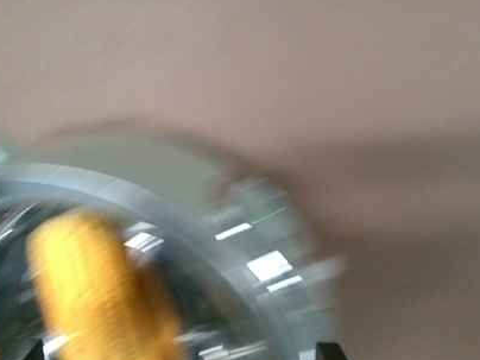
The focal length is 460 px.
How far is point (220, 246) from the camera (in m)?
0.215
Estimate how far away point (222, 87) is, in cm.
29.9
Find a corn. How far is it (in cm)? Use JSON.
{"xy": [99, 357], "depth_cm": 21.1}
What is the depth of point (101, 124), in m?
0.316
